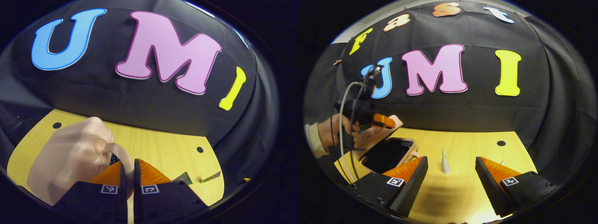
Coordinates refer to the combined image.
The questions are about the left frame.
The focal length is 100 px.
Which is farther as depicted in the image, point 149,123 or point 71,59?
point 149,123

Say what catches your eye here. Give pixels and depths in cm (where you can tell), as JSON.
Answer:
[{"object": "suitcase", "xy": [71, 155]}, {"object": "table", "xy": [168, 146], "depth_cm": 50.2}]

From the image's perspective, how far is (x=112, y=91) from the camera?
0.36 m

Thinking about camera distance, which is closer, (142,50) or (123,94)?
(142,50)

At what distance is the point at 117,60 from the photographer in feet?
0.89

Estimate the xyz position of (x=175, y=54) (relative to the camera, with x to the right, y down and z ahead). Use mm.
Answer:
(95, -212, 270)

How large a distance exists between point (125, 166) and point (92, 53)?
36.2 centimetres

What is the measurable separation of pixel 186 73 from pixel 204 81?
0.313ft

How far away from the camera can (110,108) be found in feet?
1.38

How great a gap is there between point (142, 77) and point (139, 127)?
0.32 metres

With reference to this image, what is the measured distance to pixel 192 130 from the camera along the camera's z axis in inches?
22.87

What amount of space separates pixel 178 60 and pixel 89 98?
0.40 metres

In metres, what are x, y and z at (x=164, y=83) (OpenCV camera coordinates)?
(0.057, -0.117, 0.350)

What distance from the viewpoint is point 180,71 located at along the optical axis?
0.32 metres

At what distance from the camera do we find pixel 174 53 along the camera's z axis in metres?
0.27

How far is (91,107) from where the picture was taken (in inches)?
16.15

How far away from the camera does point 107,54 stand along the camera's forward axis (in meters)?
0.25
